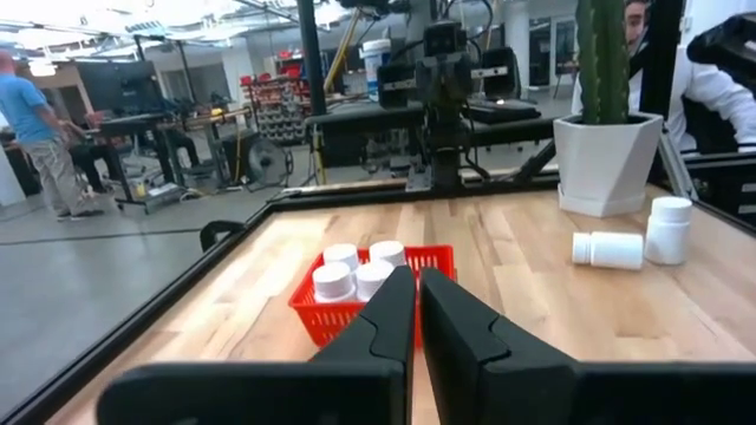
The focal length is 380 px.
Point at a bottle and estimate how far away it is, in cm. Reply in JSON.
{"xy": [603, 249], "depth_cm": 41.1}
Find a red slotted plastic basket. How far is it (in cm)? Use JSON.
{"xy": [326, 318], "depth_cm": 33.9}
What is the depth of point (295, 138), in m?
3.662
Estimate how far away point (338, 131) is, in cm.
98.7
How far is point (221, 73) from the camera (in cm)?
381.4
